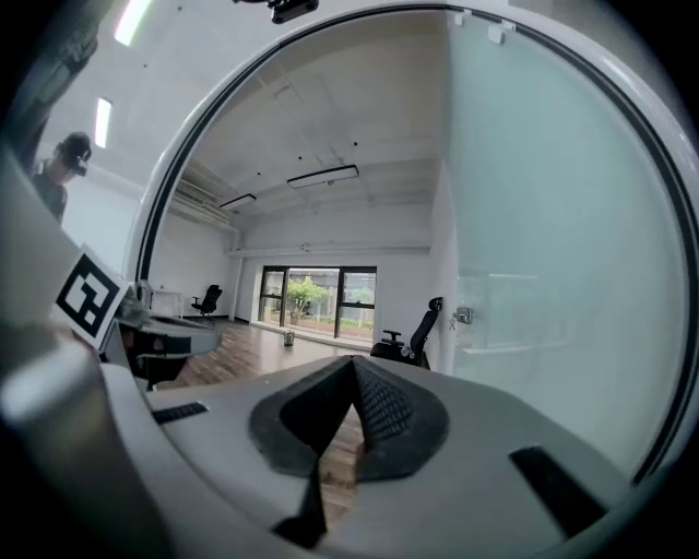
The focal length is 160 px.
Q1. Which sits further from the lens, the spot at pixel column 275, row 317 or the spot at pixel column 416, row 304?
A1. spot at pixel column 275, row 317

Q2. Tell me how far into the scene the spot at pixel column 263, row 352 sits, measured from the camera. (Unit: centimeters) Just the number.
A2. 252

Q3. How much distance separates the camera from the spot at pixel column 380, row 326? (Unit: centimeters) Just the number.
A3. 315

Q4. Estimate depth: the spot at pixel column 294, row 264. (Unit: centimeters) Just the number.
A4. 427

Q5. What's the range from the camera to the spot at pixel column 229, row 246? (Unit: centimeters) Just the number.
A5. 451

